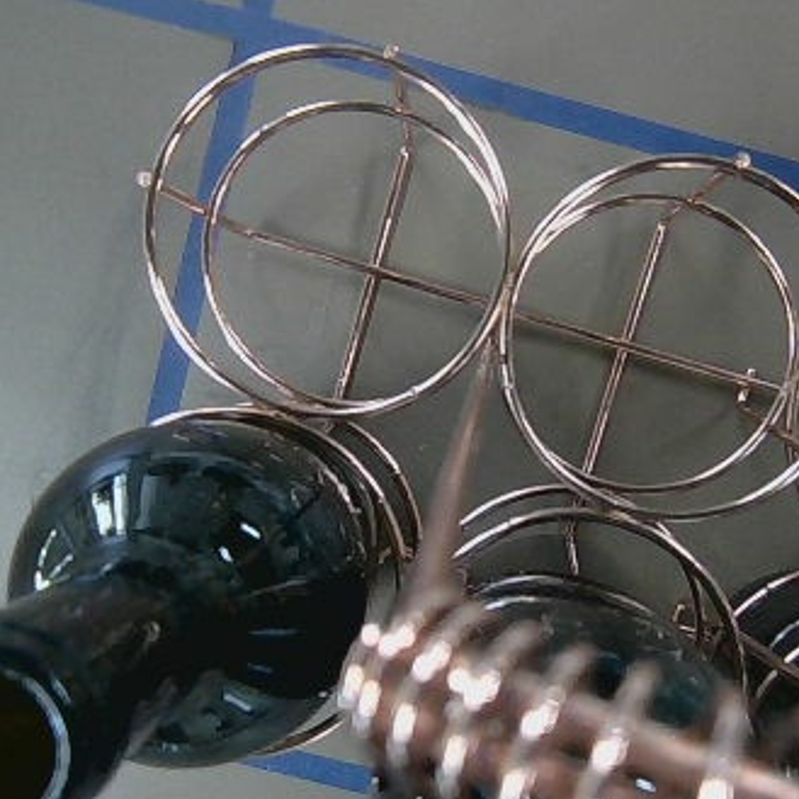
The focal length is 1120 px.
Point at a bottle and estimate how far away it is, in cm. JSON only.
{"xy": [178, 620], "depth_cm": 17.5}
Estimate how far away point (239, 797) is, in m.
0.398
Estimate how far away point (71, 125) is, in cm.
36.8
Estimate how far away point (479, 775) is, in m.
0.149
